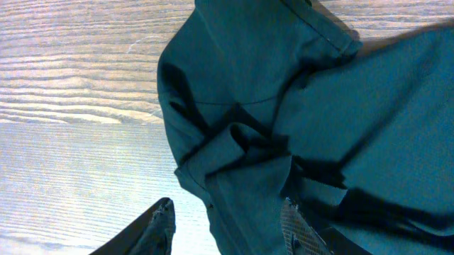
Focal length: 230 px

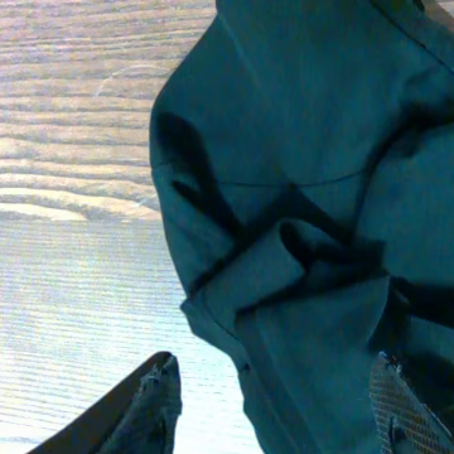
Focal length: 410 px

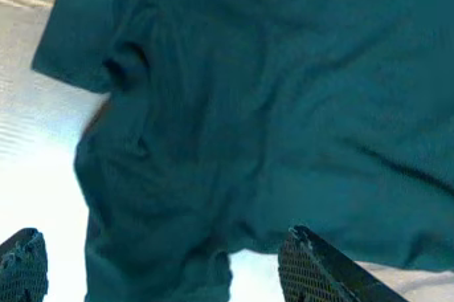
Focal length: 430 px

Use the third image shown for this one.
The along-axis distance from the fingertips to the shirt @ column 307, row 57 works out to 341mm.
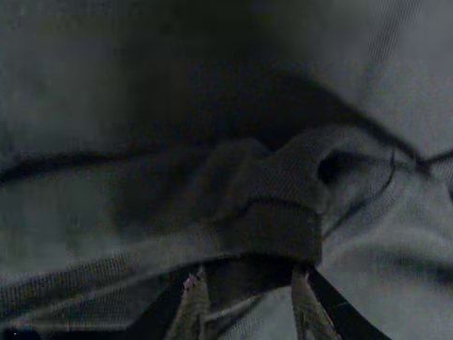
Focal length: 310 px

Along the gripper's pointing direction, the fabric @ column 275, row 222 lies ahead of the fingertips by 16mm.
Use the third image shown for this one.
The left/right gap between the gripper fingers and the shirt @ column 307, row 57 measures 147mm to the right.
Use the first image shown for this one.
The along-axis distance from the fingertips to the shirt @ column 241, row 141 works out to 127mm.
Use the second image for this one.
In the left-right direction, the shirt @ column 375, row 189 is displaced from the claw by 54mm to the right.
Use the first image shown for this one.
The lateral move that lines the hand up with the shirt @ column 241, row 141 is 13mm to the right.
